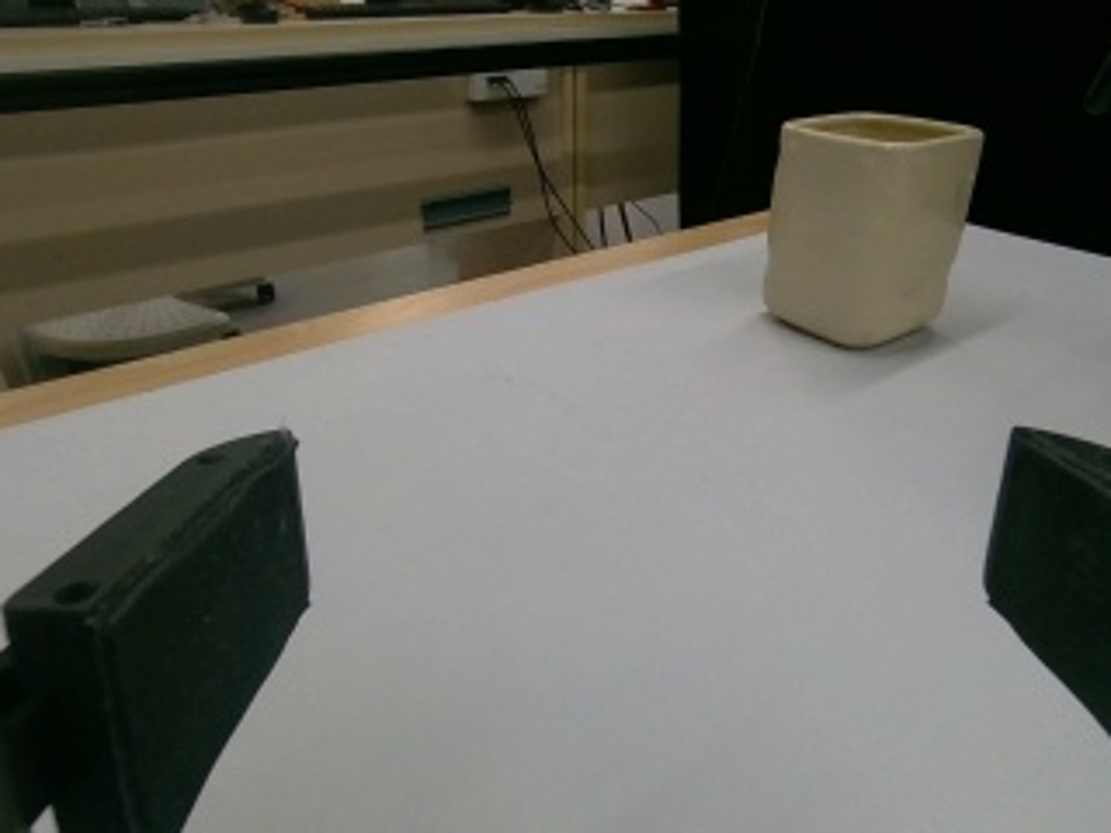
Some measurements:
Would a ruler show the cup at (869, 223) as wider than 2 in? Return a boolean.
true
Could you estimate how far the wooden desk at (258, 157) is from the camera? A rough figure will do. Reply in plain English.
The wooden desk at (258, 157) sits about 52 in away.
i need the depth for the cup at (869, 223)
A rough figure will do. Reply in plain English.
That's 14 in.
